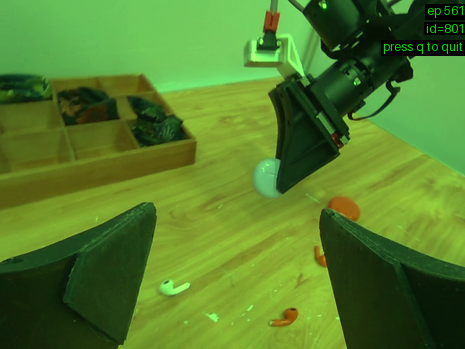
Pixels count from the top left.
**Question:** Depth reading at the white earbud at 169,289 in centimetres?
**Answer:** 30.0 cm

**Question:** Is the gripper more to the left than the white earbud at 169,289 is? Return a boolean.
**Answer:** false

